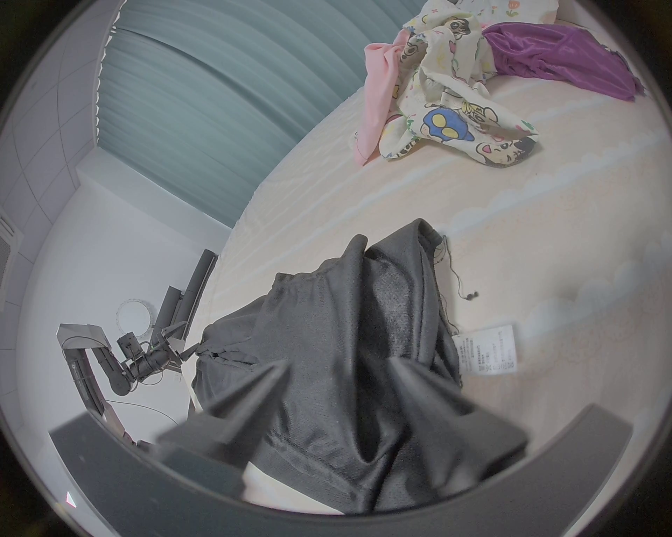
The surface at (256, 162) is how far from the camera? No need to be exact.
Roughly 1519 mm
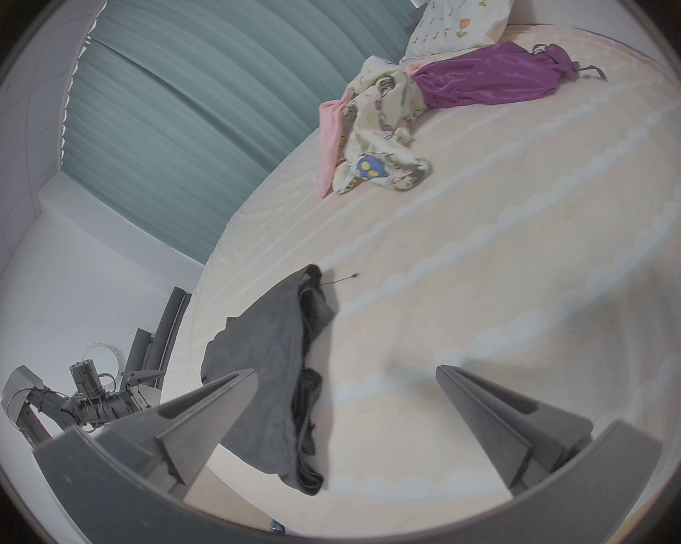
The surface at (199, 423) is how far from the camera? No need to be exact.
Roughly 46 mm
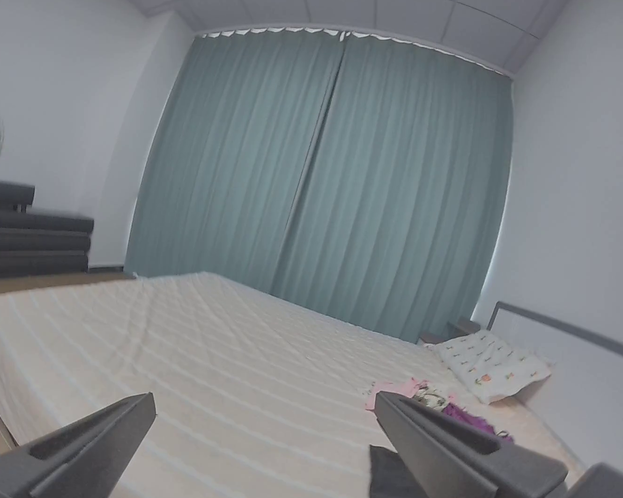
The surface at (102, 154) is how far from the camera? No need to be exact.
Roughly 1707 mm
